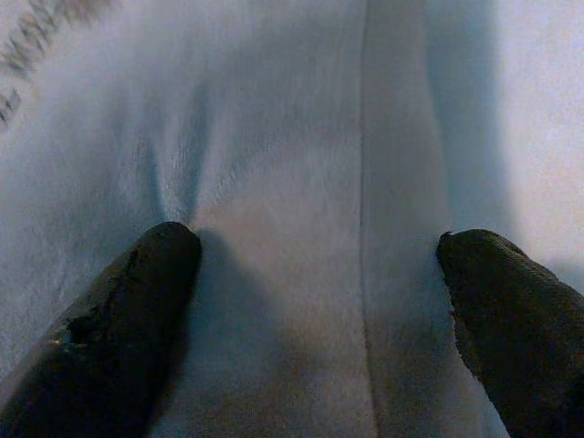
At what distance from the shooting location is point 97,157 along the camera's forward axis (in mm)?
110

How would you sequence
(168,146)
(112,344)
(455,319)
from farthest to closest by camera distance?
(168,146), (455,319), (112,344)

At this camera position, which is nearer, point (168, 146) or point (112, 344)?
point (112, 344)

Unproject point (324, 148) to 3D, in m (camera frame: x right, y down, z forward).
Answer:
(0.010, -0.019, 0.103)

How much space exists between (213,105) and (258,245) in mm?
45

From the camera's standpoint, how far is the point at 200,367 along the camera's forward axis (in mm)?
86

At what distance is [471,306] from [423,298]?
11 mm

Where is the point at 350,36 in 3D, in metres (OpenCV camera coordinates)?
(0.019, -0.056, 0.113)

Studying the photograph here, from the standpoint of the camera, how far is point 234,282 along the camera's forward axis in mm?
97

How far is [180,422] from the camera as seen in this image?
0.260 feet

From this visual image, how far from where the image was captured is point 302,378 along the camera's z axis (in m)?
0.083

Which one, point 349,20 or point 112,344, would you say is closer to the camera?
point 112,344

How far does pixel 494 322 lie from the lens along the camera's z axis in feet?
0.260

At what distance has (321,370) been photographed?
0.083 metres

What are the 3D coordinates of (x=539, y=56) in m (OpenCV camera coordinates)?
(0.109, -0.071, 0.162)

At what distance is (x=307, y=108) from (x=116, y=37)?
0.227ft

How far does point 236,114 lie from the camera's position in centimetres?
10.9

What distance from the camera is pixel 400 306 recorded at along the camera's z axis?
0.298 feet

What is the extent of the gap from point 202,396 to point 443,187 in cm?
8.7

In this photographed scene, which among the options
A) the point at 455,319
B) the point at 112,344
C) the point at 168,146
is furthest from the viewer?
the point at 168,146

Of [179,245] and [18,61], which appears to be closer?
[179,245]

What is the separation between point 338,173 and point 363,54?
4.1cm
